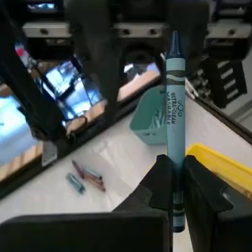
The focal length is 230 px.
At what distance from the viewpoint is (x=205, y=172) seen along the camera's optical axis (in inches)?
3.26

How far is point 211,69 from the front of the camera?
657 millimetres

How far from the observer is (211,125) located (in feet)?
1.584

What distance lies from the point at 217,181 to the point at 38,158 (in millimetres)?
747

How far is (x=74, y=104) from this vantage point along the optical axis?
2656 millimetres

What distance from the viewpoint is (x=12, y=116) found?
366.8 centimetres

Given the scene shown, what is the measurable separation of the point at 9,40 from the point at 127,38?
1.247 feet

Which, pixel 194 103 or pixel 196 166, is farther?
pixel 194 103

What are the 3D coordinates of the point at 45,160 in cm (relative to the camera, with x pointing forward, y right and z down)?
(70.2, -23.2, 10.2)

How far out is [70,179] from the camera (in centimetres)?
60.0

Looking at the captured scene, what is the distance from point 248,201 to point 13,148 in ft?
10.395

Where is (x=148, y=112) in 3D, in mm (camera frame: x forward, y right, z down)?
(586, 58, -35)

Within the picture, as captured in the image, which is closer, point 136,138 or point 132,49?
point 132,49

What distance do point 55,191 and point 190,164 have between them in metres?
0.568

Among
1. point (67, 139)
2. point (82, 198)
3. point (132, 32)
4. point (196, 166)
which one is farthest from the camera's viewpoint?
point (67, 139)

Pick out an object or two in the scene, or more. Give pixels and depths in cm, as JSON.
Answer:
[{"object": "teal-blue paper-wrapped crayon", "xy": [174, 122], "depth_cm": 9.2}, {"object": "yellow slotted plastic tray", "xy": [232, 169], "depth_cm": 33.1}]

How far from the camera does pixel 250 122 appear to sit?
1427 millimetres

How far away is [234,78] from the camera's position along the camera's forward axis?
27.07 inches
